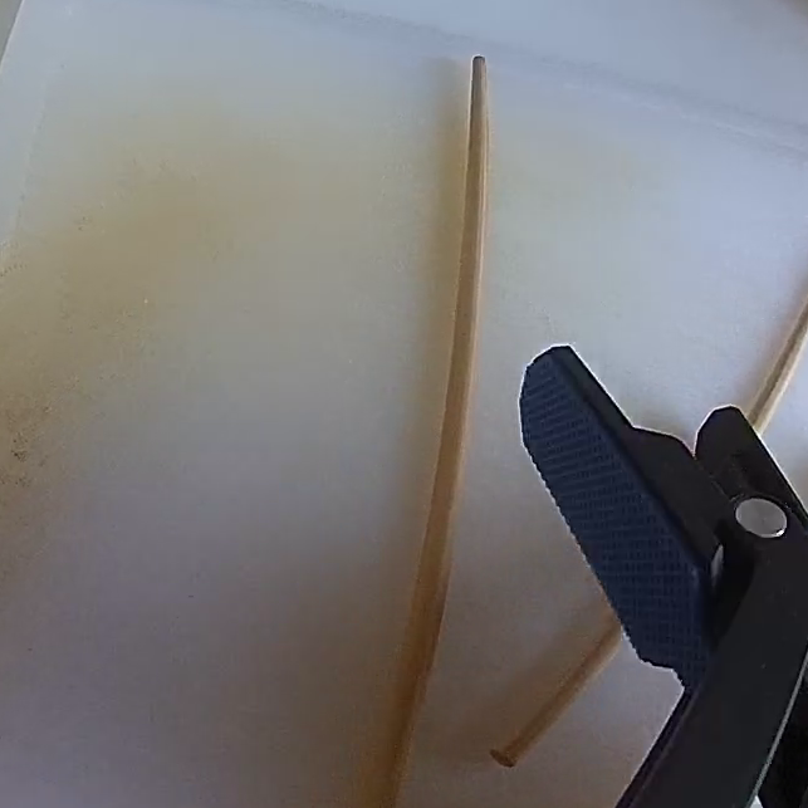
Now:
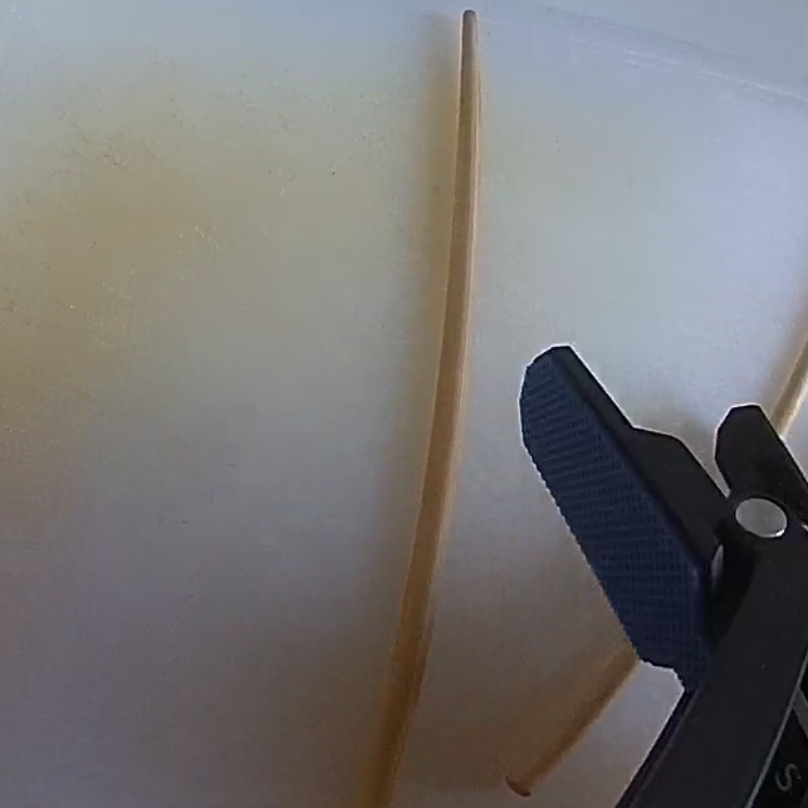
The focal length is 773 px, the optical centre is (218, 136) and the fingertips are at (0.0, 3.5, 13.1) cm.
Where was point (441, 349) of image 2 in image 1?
[449, 366]
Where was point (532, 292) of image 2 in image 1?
[533, 293]
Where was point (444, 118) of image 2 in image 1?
[454, 157]
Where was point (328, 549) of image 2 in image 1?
[342, 544]
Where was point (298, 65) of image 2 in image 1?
[321, 104]
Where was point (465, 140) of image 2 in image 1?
[474, 178]
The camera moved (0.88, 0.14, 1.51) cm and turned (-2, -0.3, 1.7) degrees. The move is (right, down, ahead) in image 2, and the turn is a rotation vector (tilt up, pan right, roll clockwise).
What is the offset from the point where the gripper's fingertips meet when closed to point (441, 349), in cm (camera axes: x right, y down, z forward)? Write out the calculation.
In image 1: (449, 366)
Lens distortion: too large to triangulate
Estimated depth ≈ 16.1 cm
Right of the camera ≈ 4.9 cm
Down from the camera ≈ 4.7 cm
From the fingertips = (right, down, depth) - fingertips = (4.9, 4.7, 16.1) - (0.0, 3.5, 13.1) = (4.9, 1.2, 3.0) cm
Between the fingers? no
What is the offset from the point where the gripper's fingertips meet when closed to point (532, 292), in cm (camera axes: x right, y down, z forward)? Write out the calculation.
In image 1: (533, 293)
Lens distortion: too large to triangulate
Estimated depth ≈ 17.3 cm
Right of the camera ≈ 7.6 cm
Down from the camera ≈ 3.7 cm
From the fingertips = (right, down, depth) - fingertips = (7.6, 3.7, 17.3) - (0.0, 3.5, 13.1) = (7.6, 0.2, 4.2) cm
Between the fingers? no
